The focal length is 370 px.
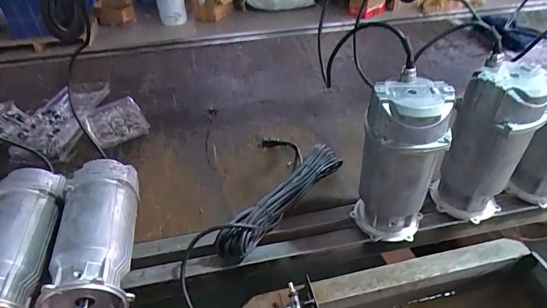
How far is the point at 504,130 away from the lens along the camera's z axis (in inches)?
23.47

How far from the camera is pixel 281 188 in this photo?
765 millimetres

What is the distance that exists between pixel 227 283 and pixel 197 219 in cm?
20.4

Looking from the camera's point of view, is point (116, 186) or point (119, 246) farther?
point (116, 186)

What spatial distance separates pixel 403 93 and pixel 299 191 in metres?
0.309

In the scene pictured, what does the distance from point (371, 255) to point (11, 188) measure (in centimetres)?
70.7

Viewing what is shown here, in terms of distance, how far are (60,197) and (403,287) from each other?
66.0 centimetres

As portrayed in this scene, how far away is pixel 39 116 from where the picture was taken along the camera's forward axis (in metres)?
1.060

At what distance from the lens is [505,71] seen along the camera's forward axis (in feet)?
1.995

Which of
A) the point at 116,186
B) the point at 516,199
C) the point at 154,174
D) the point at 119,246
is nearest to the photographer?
the point at 119,246

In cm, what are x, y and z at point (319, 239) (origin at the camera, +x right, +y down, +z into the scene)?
(9.2, 16.8, 72.7)

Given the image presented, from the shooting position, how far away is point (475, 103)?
627 mm

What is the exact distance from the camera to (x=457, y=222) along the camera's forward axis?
75.3 centimetres

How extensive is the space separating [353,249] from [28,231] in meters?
0.602

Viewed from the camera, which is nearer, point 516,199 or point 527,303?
point 527,303

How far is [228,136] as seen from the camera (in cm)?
111.9

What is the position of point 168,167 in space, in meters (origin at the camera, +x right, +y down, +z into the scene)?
(-0.294, 0.039, 1.027)

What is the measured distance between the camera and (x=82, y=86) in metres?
1.205

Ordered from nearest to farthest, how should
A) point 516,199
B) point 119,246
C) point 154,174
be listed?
point 119,246
point 516,199
point 154,174

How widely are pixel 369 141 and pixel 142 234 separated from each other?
49.9cm

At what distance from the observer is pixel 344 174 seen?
2.843 ft

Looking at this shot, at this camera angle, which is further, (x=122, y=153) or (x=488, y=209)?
(x=122, y=153)

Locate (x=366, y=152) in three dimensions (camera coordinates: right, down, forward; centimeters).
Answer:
(16.4, -0.3, 64.9)
